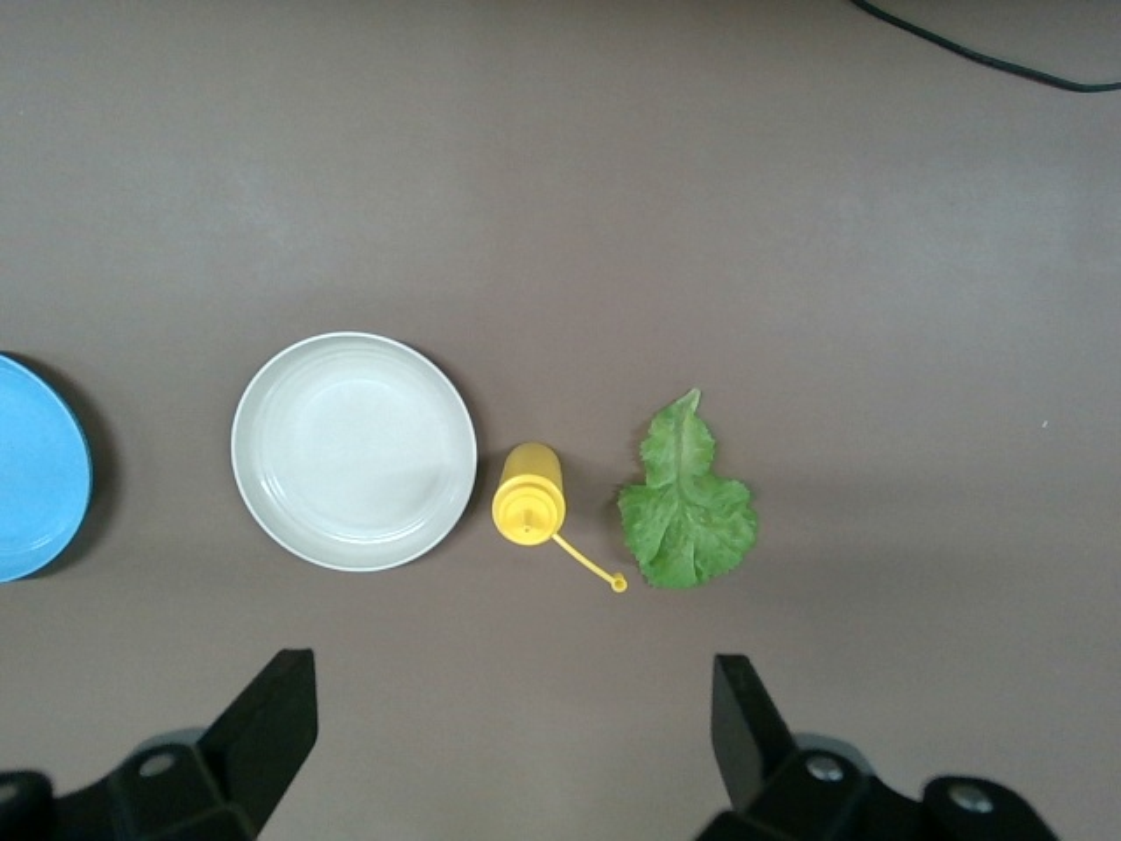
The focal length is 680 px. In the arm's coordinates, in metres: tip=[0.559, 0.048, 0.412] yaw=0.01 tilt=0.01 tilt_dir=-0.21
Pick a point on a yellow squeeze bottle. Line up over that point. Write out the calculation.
Yellow squeeze bottle: at (529, 493)
Where the gripper would land: (540, 435)
Offset right in the picture ≈ -0.005 m
Offset up in the picture ≈ -0.017 m
Picture right, in the arm's axes = (cos(yaw), sin(yaw)) = (cos(0.01), sin(0.01)) = (1.000, 0.010)
Picture up, in the arm's axes = (-sin(yaw), cos(yaw)) = (-0.010, 1.000)
Move = offset right × picture right + offset up × picture up = -0.005 × (1.000, 0.010) + (-0.017) × (-0.010, 1.000) = (-0.005, -0.017) m
Target = tip + move = (0.559, 0.048) + (-0.005, -0.017) = (0.554, 0.031) m
Distance to move = √((-0.005)² + (-0.017)²) = 0.018 m
Lined up to begin with (within 0.02 m)? 0.018 < 0.02, so yes
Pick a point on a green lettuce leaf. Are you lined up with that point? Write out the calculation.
Green lettuce leaf: at (687, 508)
Where the gripper would land: (540, 435)
Offset right in the picture ≈ 0.124 m
Offset up in the picture ≈ -0.063 m
Picture right, in the arm's axes = (cos(yaw), sin(yaw)) = (cos(0.01), sin(0.01)) = (1.000, 0.010)
Picture up, in the arm's axes = (-sin(yaw), cos(yaw)) = (-0.010, 1.000)
Move = offset right × picture right + offset up × picture up = 0.124 × (1.000, 0.010) + (-0.063) × (-0.010, 1.000) = (0.125, -0.062) m
Target = tip + move = (0.559, 0.048) + (0.125, -0.062) = (0.684, -0.014) m
Distance to move = √(0.125² + (-0.062)²) = 0.140 m
Lined up (within 0.02 m)? 0.140 ≥ 0.02, so no
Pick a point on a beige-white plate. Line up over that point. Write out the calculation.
Beige-white plate: at (354, 449)
Where the gripper would land: (540, 435)
Offset right in the picture ≈ -0.155 m
Offset up in the picture ≈ -0.007 m
Picture right, in the arm's axes = (cos(yaw), sin(yaw)) = (cos(0.01), sin(0.01)) = (1.000, 0.010)
Picture up, in the arm's axes = (-sin(yaw), cos(yaw)) = (-0.010, 1.000)
Move = offset right × picture right + offset up × picture up = -0.155 × (1.000, 0.010) + (-0.007) × (-0.010, 1.000) = (-0.155, -0.009) m
Target = tip + move = (0.559, 0.048) + (-0.155, -0.009) = (0.404, 0.039) m
Distance to move = √((-0.155)² + (-0.009)²) = 0.155 m
Lined up to begin with (within 0.02 m)? 0.155 ≥ 0.02, so no
